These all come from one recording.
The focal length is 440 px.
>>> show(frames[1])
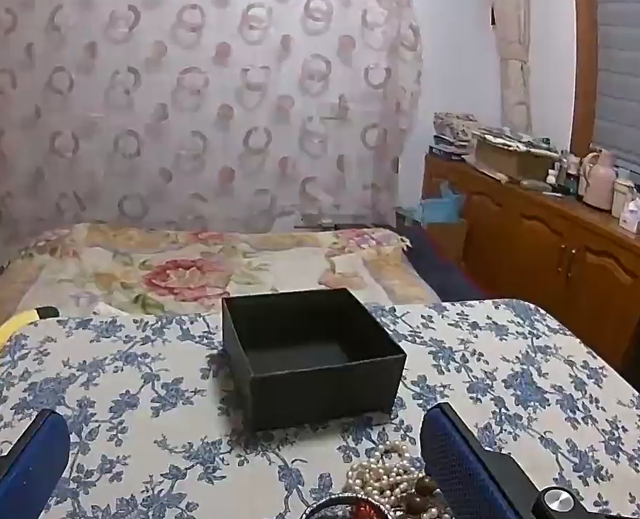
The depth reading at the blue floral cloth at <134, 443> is 0.29 m.
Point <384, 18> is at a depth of 2.07 m.
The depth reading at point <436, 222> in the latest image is 2.03 m.
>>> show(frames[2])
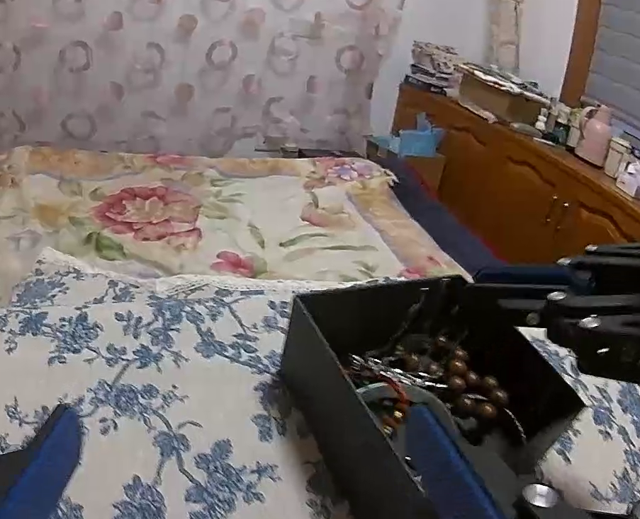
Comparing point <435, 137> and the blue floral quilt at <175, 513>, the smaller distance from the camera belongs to the blue floral quilt at <175, 513>.
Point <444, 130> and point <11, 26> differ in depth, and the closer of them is point <11, 26>.
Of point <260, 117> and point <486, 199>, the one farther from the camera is point <260, 117>.
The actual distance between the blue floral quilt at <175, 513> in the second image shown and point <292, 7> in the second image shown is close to 2.06 m.
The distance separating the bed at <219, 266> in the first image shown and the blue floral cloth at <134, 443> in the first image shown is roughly 1.03 m.
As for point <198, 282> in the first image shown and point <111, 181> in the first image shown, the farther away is point <111, 181> in the first image shown.
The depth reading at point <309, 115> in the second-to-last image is 2.16 m.
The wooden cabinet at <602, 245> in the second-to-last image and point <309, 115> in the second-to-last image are 1.51 m apart.
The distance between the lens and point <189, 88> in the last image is 1.81 m.
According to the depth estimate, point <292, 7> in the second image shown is 1.78 m from the camera.
